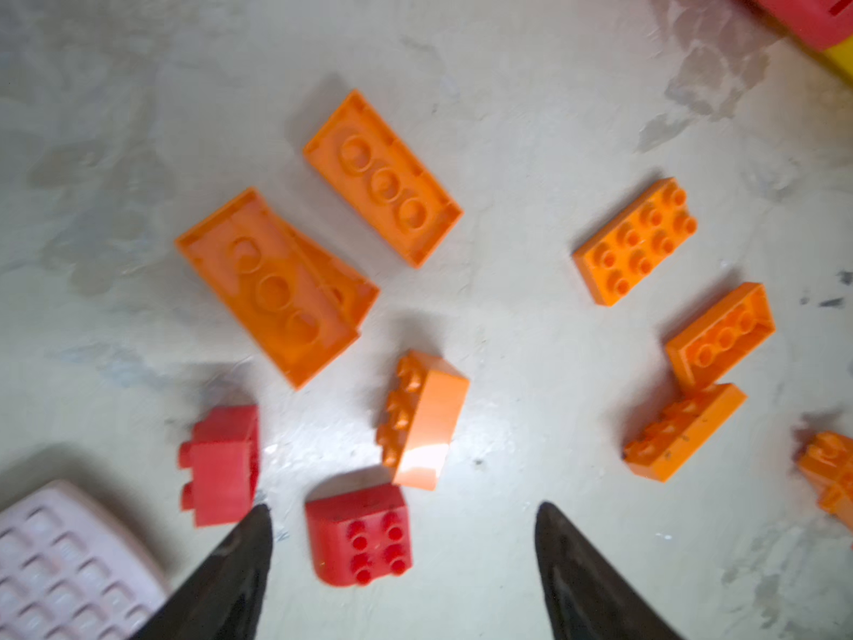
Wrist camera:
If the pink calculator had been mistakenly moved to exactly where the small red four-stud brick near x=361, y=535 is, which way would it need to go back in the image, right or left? left
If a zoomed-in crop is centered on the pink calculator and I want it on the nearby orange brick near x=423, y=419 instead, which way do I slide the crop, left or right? right
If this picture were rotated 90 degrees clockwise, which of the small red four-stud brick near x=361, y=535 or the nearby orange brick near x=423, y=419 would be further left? the small red four-stud brick
